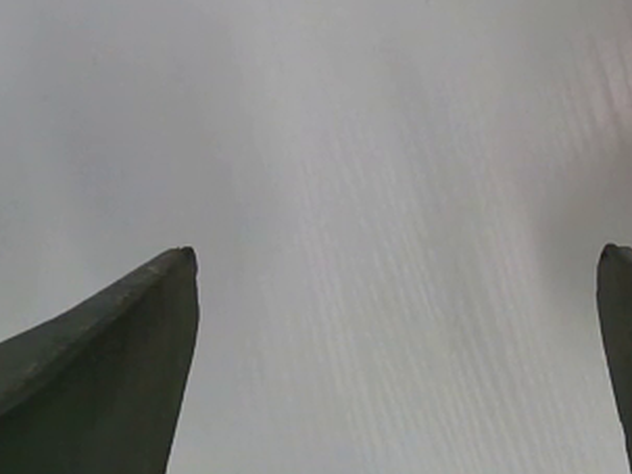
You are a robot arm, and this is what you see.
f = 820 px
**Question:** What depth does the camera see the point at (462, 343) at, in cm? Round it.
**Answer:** About 28 centimetres

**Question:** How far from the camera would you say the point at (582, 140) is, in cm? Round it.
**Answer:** About 27 centimetres

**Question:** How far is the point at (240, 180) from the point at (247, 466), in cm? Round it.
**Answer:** About 10 centimetres

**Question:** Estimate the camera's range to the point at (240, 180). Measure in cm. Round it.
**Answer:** About 27 centimetres

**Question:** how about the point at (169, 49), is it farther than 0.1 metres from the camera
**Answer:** Yes

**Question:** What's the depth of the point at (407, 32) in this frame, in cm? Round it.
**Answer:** About 26 centimetres

